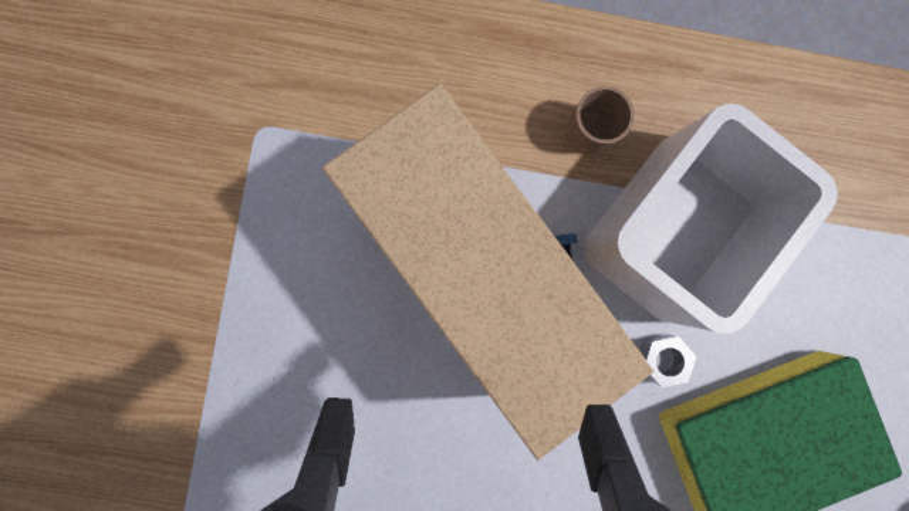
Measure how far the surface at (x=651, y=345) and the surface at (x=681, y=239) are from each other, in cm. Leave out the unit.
6.5
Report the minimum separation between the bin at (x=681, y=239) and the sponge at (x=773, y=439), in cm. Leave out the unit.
4.5
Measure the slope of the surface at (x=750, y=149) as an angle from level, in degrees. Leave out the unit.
90
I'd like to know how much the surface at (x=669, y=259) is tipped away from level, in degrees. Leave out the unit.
0
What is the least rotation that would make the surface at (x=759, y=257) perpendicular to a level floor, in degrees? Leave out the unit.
0
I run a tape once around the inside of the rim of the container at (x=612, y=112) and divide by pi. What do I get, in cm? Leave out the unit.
2.7
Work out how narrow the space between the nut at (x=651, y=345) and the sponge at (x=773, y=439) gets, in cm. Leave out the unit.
1.5
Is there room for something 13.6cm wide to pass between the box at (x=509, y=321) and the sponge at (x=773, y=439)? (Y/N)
N
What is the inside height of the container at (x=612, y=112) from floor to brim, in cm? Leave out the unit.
2.9
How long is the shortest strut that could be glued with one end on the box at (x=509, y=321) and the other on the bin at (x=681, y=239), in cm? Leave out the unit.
3.1
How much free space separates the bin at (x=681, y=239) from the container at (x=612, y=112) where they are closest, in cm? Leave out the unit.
2.2
